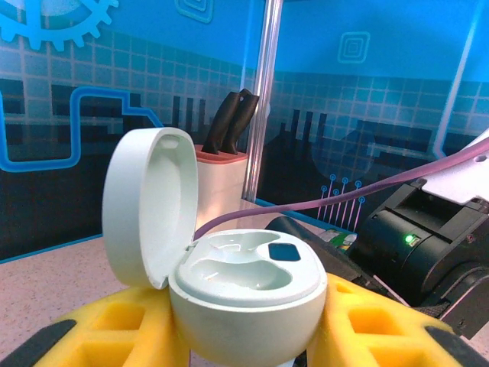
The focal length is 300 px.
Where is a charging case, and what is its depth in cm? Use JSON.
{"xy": [267, 315], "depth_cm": 5.7}
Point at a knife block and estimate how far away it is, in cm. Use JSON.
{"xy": [223, 170], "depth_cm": 49.4}
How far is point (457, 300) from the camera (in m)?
0.157
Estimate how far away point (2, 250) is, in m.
0.513
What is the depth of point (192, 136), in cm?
78.6
